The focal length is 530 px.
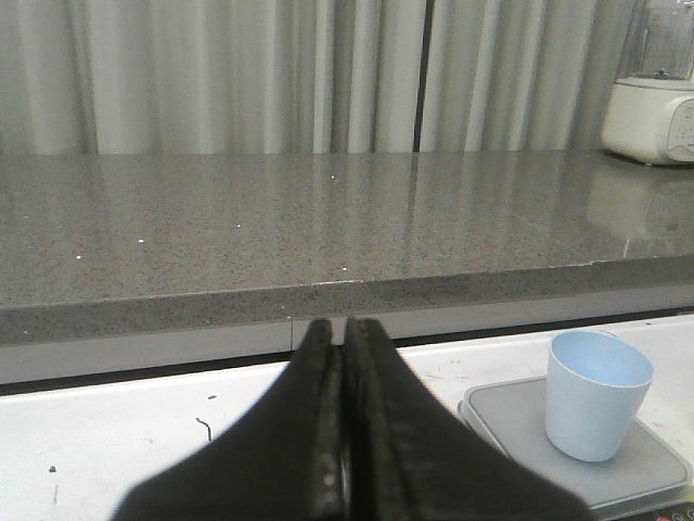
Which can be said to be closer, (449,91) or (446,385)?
(446,385)

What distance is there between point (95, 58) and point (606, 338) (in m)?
0.981

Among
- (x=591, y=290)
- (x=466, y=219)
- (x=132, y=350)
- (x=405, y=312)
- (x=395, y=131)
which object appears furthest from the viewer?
(x=395, y=131)

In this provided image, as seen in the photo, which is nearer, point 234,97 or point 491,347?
point 491,347

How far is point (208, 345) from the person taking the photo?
0.575 meters

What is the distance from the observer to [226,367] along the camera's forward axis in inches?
23.14

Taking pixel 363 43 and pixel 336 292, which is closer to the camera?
pixel 336 292

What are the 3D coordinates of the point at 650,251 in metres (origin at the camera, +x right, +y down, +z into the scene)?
(0.397, 0.020, 0.705)

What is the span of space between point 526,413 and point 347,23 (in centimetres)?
89.2

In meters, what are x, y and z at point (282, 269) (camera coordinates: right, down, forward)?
(-0.074, 0.038, 0.603)

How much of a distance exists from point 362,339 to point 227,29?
42.29 inches

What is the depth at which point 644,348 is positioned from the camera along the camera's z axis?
0.659 metres

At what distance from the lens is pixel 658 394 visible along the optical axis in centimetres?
57.6

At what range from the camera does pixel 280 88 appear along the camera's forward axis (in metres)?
1.109

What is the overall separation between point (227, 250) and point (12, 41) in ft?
2.207

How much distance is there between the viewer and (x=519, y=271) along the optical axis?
63.3 centimetres

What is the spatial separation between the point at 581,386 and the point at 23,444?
18.54 inches

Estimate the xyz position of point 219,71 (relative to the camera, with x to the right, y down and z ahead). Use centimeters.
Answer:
(-25.9, -33.3, 107.6)

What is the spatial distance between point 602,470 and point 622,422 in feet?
0.149

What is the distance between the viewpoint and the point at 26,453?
1.520 ft

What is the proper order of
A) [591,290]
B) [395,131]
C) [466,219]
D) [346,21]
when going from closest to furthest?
[591,290] → [466,219] → [346,21] → [395,131]

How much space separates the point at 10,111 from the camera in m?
1.017

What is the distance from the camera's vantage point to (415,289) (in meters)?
0.607
